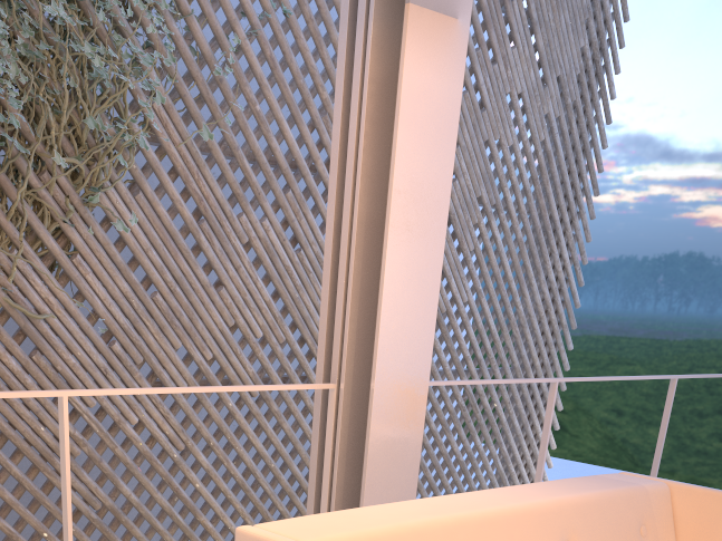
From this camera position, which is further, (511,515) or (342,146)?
(342,146)

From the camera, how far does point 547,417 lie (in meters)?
2.33

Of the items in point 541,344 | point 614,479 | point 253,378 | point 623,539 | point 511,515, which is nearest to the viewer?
point 511,515

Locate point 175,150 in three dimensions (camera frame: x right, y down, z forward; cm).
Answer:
(-61, -37, 342)

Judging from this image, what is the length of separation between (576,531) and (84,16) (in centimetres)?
229

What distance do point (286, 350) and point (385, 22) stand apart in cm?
380

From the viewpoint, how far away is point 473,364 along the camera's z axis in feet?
16.2

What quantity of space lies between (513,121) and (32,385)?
2946 millimetres

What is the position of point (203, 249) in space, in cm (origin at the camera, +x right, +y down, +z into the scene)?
(-55, -8, 352)

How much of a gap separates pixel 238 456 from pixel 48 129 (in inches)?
53.2

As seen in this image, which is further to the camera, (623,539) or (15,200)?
(15,200)

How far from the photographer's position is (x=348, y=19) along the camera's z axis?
1857 millimetres

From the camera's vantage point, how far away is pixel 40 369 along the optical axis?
3.00 meters

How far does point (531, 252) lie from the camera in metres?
5.29

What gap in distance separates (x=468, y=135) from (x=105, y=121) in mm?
1965

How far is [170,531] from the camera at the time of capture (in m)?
3.46

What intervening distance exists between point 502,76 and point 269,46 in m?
1.50

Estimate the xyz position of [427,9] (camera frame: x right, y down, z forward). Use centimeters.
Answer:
(10, -38, 179)

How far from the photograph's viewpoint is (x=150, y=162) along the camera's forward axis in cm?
334

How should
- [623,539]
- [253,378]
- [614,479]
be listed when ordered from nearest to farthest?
[623,539], [614,479], [253,378]

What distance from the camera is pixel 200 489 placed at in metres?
3.50

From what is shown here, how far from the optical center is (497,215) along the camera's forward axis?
508 cm

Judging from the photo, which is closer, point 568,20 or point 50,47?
point 50,47
